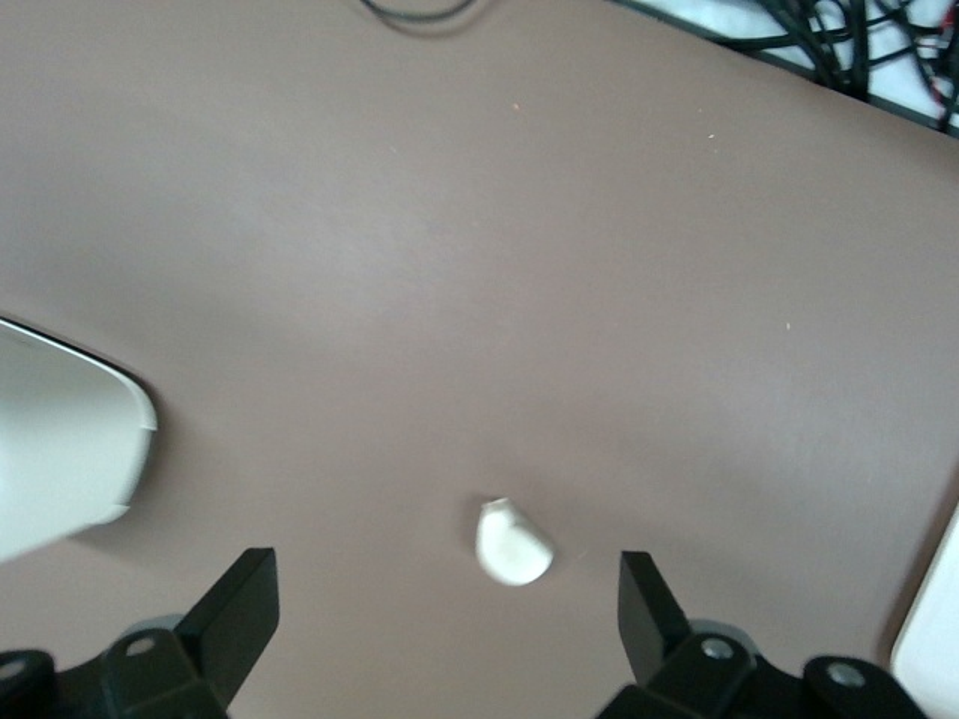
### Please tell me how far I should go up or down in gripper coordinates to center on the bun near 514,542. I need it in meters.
Down 0.098 metres

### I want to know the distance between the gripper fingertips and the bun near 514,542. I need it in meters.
About 0.293 metres

